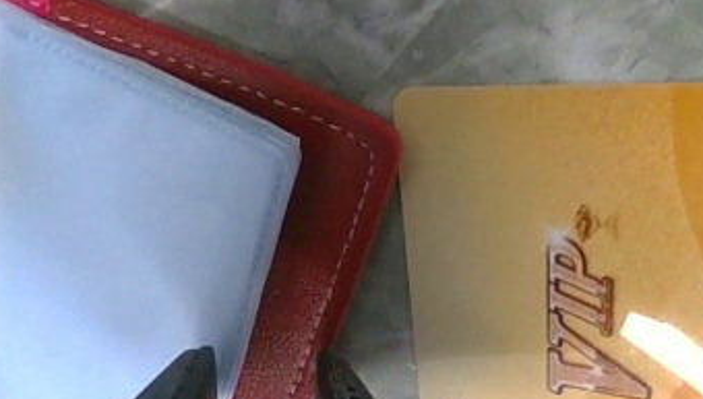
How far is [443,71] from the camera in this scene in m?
0.127

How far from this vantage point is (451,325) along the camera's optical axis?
144 millimetres

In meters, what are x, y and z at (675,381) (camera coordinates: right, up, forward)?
(0.049, -0.028, 0.136)

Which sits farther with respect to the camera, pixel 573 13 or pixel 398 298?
pixel 398 298

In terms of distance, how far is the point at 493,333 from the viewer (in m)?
0.142

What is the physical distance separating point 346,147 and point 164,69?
0.101ft

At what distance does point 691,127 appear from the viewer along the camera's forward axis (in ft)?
0.392

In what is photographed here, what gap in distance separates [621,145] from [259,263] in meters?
0.057

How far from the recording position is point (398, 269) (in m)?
0.142

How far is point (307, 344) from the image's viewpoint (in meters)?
0.150

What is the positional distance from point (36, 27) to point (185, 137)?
0.029 m

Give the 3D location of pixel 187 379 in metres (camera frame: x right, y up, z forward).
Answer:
(-0.024, -0.026, 0.125)

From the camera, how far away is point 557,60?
0.121 meters

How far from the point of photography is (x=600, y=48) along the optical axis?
0.119 metres

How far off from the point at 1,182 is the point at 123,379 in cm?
4.1

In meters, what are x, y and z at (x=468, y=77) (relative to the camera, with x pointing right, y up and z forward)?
(0.016, 0.017, 0.126)

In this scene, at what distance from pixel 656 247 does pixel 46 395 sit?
115mm

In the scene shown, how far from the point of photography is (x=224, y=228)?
14.2cm

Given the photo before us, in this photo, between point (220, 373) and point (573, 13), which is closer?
point (573, 13)

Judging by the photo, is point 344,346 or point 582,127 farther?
point 344,346

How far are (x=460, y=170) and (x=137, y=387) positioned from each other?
2.85 inches
